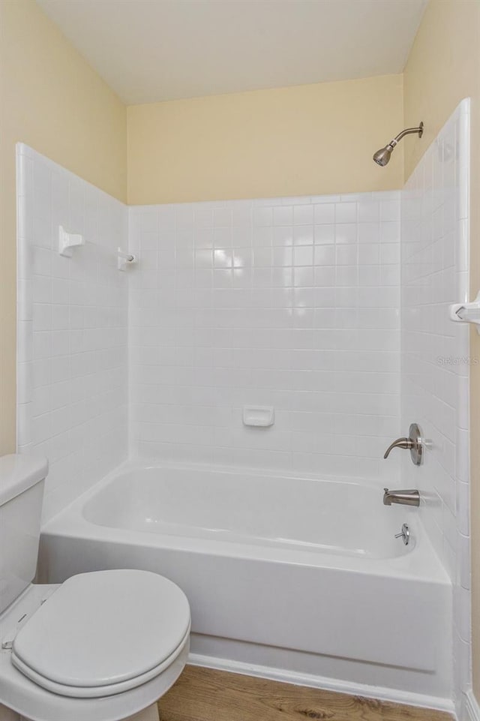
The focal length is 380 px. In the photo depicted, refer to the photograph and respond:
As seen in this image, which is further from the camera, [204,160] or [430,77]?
[204,160]

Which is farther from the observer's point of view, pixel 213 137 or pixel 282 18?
pixel 213 137

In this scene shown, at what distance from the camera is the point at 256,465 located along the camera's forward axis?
217 centimetres

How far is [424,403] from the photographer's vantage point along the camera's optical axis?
1554mm

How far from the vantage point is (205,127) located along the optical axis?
7.05 feet

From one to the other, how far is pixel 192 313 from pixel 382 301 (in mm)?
1030

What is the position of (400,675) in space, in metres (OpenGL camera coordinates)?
(0.55, -1.08, -1.31)

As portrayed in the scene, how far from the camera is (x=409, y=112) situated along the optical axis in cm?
182

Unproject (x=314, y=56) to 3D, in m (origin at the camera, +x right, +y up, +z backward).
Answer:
(0.35, 1.43, -1.80)

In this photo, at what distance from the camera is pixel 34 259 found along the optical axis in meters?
1.47

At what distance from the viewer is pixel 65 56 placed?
1.69 m

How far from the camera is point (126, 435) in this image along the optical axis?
228 centimetres

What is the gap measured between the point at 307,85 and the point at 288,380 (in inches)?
61.5

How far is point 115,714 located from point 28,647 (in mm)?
286

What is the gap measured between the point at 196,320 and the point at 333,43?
1.45 meters

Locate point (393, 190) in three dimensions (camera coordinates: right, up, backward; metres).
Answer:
(0.78, 0.86, -1.94)

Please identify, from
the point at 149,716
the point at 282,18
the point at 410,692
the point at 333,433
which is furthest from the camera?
the point at 333,433

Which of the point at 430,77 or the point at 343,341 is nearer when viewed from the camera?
the point at 430,77

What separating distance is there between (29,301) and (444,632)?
1.84 metres

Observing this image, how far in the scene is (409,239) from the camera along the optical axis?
1.78 metres

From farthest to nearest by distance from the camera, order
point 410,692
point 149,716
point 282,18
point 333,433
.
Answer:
point 333,433, point 282,18, point 410,692, point 149,716

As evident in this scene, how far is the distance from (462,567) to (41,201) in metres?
1.95

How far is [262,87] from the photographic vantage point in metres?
2.04
